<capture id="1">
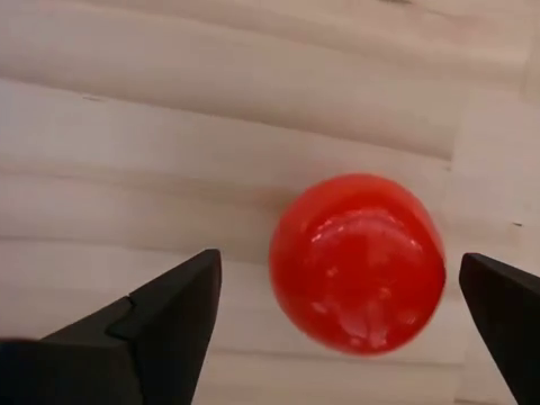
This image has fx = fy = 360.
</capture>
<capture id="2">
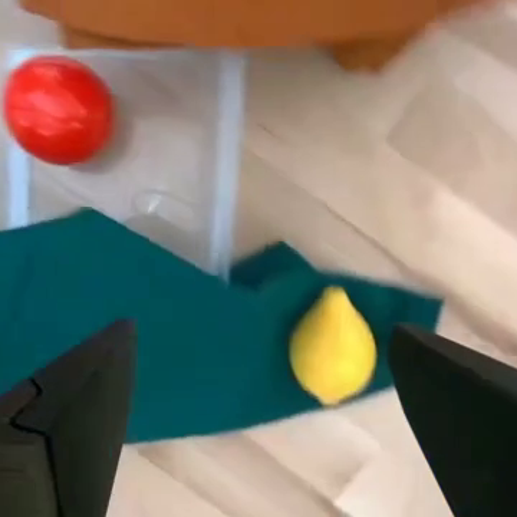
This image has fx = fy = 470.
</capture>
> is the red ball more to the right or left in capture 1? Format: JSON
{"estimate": "right"}
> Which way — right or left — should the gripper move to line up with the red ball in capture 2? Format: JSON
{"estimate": "left"}
